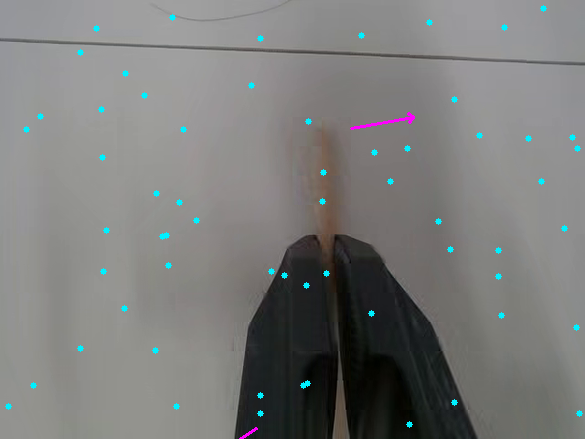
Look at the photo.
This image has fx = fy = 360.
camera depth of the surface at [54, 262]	11 centimeters
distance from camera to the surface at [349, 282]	7 centimeters
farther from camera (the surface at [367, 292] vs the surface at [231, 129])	the surface at [231, 129]
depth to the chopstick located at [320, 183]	11 centimeters
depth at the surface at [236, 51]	13 centimeters
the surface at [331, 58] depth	13 centimeters
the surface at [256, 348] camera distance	6 centimeters
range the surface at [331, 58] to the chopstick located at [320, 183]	5 centimeters
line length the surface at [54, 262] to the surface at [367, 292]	10 centimeters
